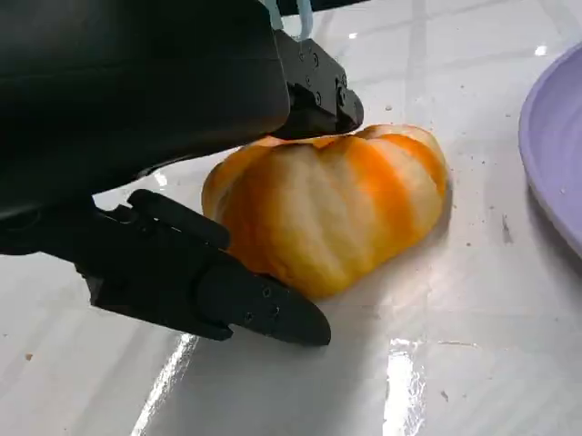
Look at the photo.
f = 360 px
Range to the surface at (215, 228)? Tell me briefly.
Looking through the camera, the surface at (215, 228) is about 10.0 cm away.

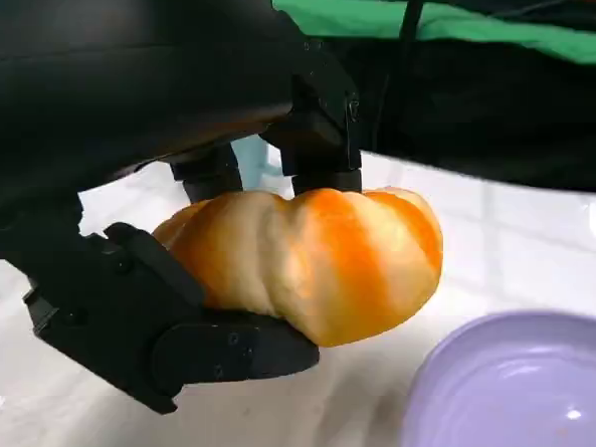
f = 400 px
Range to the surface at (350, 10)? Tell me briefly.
Looking through the camera, the surface at (350, 10) is about 63.3 cm away.

